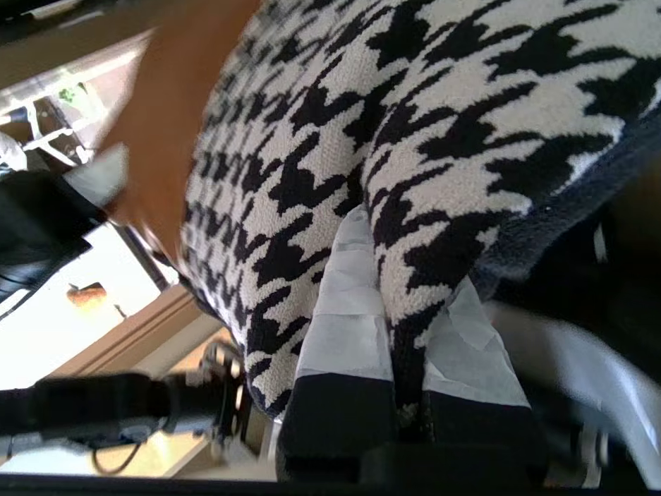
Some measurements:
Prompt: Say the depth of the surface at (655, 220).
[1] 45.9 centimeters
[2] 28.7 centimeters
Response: 1

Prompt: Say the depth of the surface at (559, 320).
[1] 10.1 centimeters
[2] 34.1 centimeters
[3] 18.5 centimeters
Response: 2

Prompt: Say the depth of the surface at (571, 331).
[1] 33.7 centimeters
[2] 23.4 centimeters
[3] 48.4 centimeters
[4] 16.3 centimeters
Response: 1

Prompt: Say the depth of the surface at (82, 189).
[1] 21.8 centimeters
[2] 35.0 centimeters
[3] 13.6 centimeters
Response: 2

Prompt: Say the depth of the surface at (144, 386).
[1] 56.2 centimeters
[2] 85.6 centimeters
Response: 1

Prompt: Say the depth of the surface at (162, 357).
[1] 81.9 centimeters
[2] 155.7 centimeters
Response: 2

